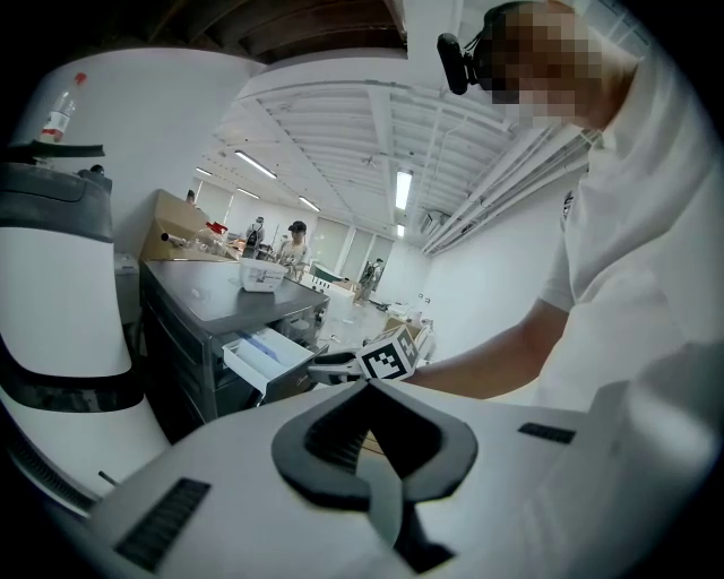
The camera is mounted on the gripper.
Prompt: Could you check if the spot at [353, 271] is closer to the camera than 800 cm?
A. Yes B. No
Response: A

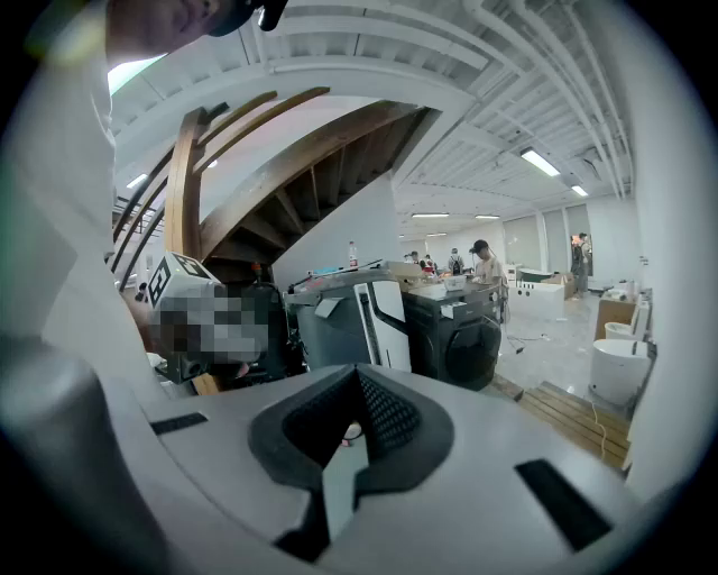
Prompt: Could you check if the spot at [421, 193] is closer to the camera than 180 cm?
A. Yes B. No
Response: B

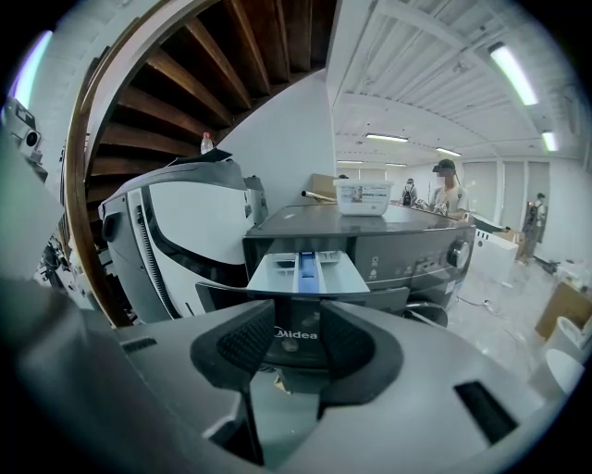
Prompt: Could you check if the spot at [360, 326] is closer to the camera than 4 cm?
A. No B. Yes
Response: A

